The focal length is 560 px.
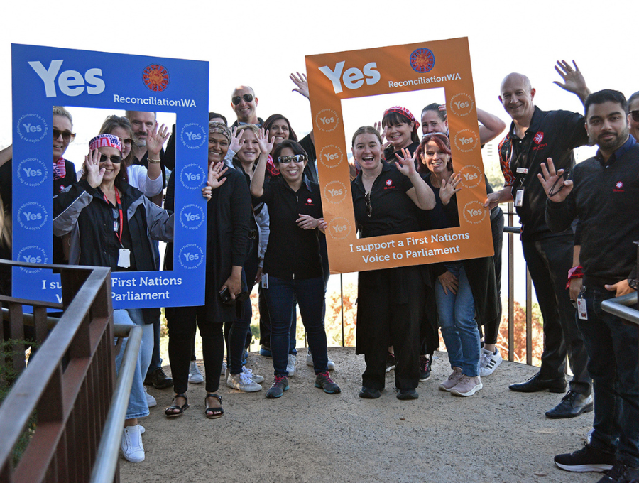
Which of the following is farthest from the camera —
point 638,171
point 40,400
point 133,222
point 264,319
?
point 264,319

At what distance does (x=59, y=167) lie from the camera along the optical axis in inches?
140

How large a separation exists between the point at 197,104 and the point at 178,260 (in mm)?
1035

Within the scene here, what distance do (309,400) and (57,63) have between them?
2.93 m

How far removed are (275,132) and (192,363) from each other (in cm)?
220

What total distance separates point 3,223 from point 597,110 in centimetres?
369

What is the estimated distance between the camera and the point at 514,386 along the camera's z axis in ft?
14.7

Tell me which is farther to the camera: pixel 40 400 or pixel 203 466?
pixel 203 466

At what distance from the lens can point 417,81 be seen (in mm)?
4152

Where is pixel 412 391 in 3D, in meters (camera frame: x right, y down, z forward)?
(0.72, 1.15, 4.35)

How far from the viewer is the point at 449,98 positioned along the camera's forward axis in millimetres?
4164

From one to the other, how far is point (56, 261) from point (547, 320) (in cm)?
361

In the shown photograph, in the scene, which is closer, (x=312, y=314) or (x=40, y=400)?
(x=40, y=400)

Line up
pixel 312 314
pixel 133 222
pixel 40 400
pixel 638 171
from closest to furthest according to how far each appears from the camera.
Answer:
pixel 40 400
pixel 638 171
pixel 133 222
pixel 312 314

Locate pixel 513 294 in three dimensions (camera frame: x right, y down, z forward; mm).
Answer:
(1928, 525, 5590)

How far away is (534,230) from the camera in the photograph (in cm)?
414

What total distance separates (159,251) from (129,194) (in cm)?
47

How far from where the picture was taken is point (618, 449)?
9.24ft

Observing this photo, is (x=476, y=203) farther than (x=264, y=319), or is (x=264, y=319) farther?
(x=264, y=319)

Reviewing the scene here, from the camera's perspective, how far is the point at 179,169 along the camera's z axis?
3740 millimetres

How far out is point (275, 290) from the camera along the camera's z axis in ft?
14.6

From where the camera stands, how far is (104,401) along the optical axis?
83.6 inches

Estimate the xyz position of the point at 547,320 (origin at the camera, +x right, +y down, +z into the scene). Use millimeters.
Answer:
(1782, 618, 4395)
